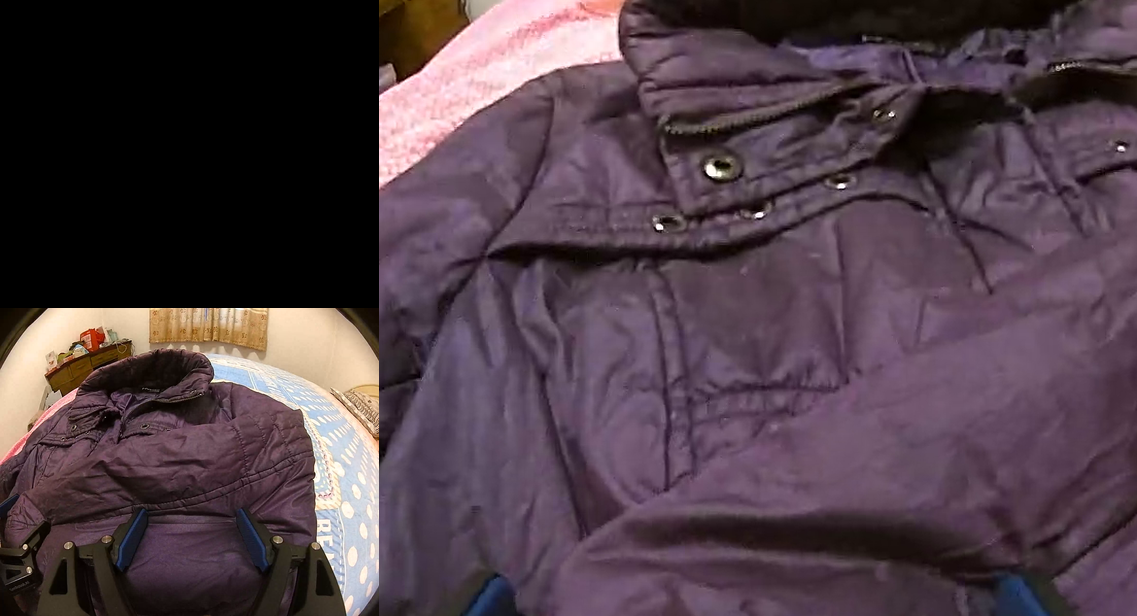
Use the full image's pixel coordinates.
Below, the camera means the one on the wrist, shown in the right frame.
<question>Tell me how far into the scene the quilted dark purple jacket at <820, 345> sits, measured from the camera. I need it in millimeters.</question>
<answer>About 145mm.</answer>
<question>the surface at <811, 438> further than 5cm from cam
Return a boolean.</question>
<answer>true</answer>
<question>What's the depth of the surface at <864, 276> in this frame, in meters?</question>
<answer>Roughly 0.158m.</answer>
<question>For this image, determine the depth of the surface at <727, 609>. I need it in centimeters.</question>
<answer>It's roughly 9.4cm from the lens.</answer>
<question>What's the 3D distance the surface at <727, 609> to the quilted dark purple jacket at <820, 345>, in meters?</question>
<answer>About 0.067m.</answer>
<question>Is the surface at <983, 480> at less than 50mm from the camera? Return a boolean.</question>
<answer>false</answer>
